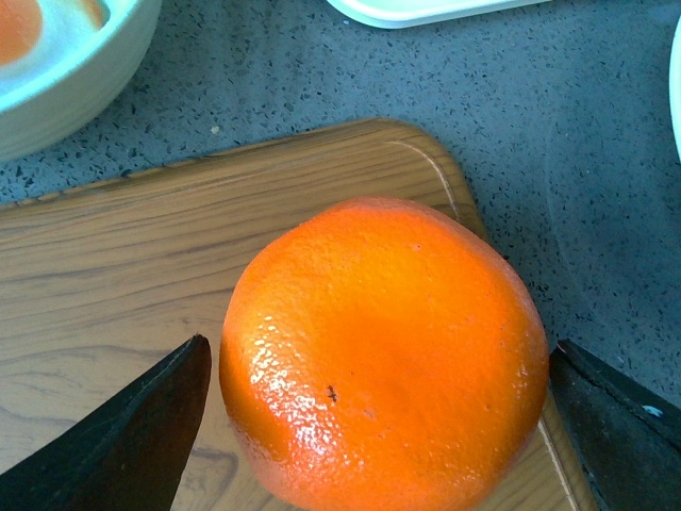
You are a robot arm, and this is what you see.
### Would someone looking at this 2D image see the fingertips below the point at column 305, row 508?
No.

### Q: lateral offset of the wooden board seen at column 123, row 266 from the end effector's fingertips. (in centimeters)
Left by 8 centimetres.

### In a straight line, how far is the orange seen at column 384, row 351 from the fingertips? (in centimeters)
3 centimetres.

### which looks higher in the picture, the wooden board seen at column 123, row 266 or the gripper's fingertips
The wooden board seen at column 123, row 266.

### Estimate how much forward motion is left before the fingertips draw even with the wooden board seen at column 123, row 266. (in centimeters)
3 centimetres.

